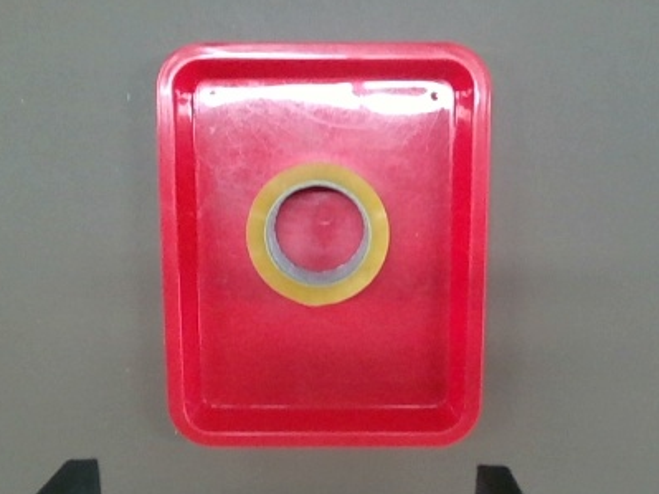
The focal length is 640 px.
pixel of the tray ... (x=322, y=60)
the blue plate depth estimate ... Blue plate not found
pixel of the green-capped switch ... Green-capped switch not visible
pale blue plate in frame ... 0
